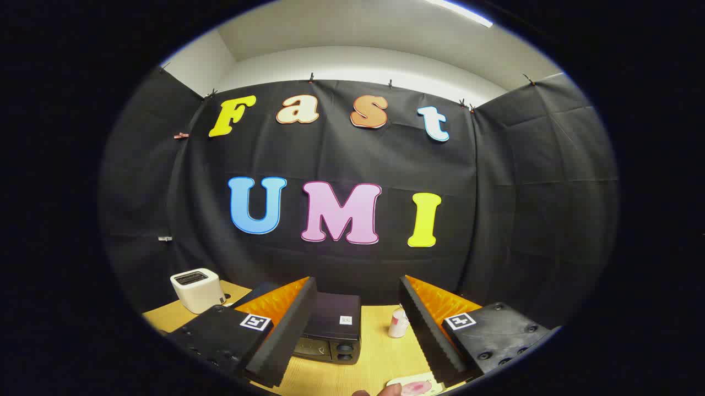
Is it more than 30 cm from the camera to the small pale bottle at pixel (397, 323)?
Options: No | Yes
Yes
Tell me how far into the scene the surface at (326, 267) sits, measured from the camera.
Options: 78.0 cm | 138.3 cm
78.0 cm
depth from camera for the dark toaster oven at pixel (333, 327)
Options: 6.7 cm | 3.1 cm | 31.3 cm | 14.4 cm
31.3 cm
Looking at this photo, is the black cloth wall at pixel (495, 209) or the surface at (466, 106) farther from where the picture was taken?
Options: the surface at (466, 106) | the black cloth wall at pixel (495, 209)
the surface at (466, 106)
Depth to the surface at (423, 226), please.
Options: 128.3 cm | 55.3 cm | 195.5 cm | 84.2 cm
84.2 cm
Report the depth value at the surface at (334, 337).
Options: 27.2 cm | 120.9 cm | 57.3 cm
27.2 cm
What's the distance to the surface at (266, 119) from the camera position?
Options: 80.2 cm | 119.1 cm
80.2 cm
